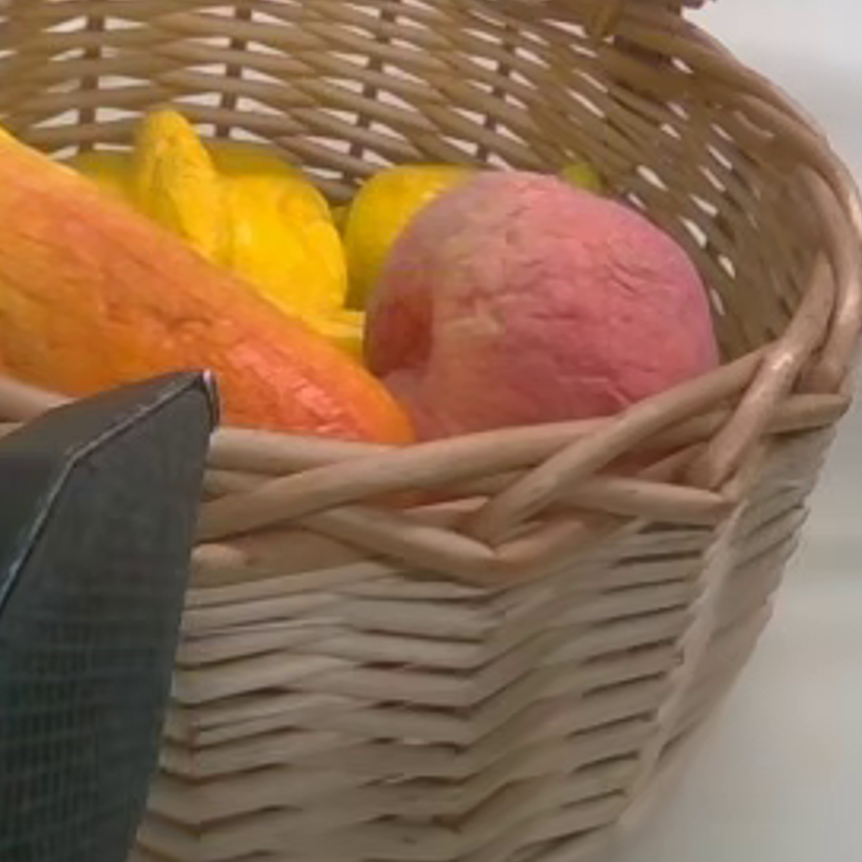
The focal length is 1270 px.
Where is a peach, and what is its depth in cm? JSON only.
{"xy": [535, 300], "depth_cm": 19.8}
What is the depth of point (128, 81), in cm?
29.1
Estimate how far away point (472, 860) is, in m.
0.181
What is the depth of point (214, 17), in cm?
29.4
